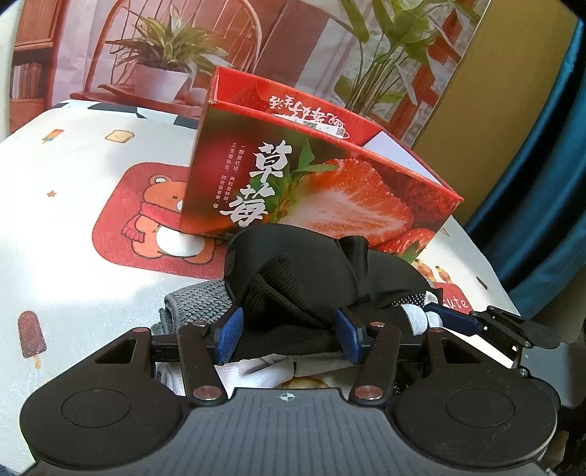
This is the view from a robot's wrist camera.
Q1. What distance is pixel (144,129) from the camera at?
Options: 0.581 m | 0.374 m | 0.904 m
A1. 0.374 m

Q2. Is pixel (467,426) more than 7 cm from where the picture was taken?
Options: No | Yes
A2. No

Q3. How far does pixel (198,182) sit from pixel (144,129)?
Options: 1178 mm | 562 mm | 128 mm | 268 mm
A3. 268 mm

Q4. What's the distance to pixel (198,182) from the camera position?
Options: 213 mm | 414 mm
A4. 213 mm

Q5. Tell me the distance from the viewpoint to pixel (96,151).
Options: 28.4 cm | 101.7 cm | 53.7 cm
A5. 28.4 cm

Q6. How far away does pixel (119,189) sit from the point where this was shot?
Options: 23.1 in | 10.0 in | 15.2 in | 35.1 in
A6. 10.0 in

